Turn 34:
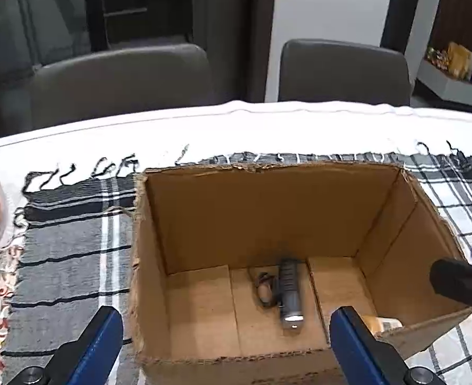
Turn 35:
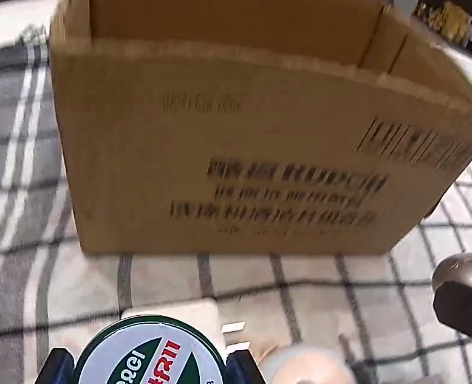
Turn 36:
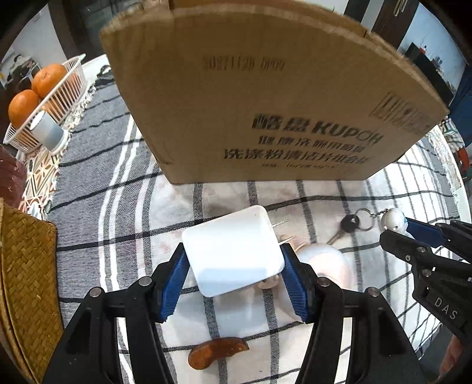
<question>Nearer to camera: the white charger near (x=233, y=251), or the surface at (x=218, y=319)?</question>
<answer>the white charger near (x=233, y=251)</answer>
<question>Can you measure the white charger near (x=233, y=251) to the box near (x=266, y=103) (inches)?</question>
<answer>3.2 inches</answer>
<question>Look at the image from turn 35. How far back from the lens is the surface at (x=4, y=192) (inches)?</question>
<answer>9.5 inches</answer>
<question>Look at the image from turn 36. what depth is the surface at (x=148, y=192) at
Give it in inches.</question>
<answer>6.6 inches</answer>
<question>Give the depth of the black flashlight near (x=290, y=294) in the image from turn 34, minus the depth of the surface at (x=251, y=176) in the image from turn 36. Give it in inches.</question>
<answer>5.4 inches</answer>
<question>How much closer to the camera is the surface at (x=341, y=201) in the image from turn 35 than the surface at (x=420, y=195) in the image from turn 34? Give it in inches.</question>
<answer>1.4 inches</answer>
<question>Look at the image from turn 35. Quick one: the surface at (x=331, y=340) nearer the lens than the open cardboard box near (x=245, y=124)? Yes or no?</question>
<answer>no</answer>
